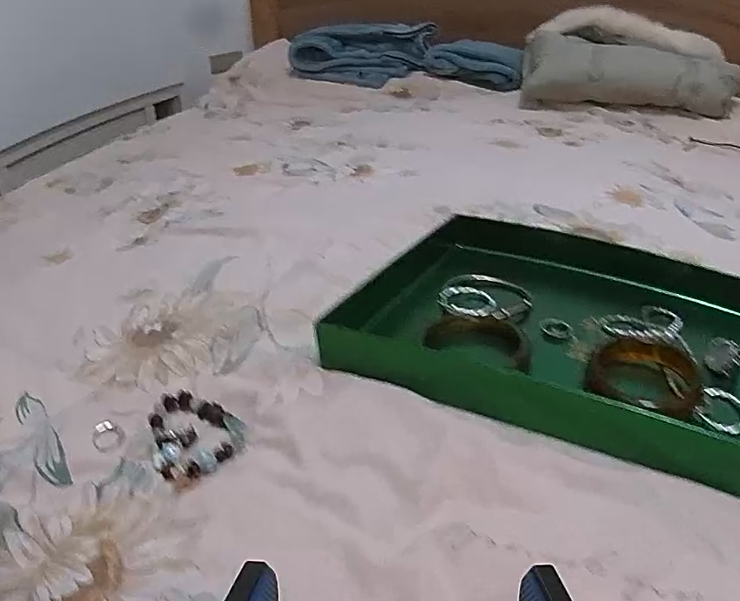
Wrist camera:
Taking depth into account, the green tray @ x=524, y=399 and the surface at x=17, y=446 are 32 cm apart.
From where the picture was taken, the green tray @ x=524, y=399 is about 27 cm away.
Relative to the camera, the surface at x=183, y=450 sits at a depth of 28 cm.
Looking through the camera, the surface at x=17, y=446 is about 30 cm away.
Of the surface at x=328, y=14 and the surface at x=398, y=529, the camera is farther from the surface at x=328, y=14.
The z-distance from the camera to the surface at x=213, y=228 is 60 cm.
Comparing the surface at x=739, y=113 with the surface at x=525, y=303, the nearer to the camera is the surface at x=525, y=303.
